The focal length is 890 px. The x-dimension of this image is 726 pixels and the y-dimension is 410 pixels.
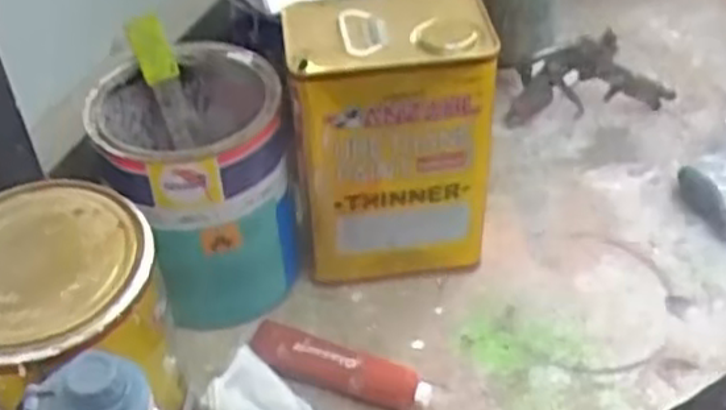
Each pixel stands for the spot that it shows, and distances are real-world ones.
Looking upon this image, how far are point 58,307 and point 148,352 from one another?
9.9 cm

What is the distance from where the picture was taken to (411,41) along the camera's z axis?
27.00 inches

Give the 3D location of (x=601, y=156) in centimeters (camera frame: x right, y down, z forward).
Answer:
(26.7, -5.5, 99.9)

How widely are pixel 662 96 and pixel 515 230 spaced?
247 mm

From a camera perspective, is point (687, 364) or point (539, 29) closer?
point (687, 364)

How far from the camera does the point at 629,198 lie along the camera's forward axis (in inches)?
35.79

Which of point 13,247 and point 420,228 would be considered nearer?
point 13,247

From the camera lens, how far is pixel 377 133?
0.708m

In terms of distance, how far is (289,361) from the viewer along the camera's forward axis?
0.756 m

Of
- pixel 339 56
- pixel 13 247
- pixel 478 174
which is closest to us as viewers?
pixel 13 247

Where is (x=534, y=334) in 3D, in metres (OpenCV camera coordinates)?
(0.153, 0.115, 0.795)

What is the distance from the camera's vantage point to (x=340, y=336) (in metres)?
0.792

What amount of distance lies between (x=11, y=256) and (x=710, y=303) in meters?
0.604

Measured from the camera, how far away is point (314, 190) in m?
0.747

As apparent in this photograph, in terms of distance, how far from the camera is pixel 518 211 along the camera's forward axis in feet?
3.093

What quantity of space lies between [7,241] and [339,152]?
261mm

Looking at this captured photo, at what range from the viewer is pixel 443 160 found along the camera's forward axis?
74.0 centimetres

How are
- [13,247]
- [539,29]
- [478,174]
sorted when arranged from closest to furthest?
[13,247] → [478,174] → [539,29]

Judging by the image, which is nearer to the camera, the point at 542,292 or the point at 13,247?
the point at 13,247

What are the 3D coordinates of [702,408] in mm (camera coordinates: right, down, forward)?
(88, 53, 233)

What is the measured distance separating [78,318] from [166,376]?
0.399 ft

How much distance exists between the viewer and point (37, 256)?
23.01 inches

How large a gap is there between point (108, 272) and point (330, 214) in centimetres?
23.8
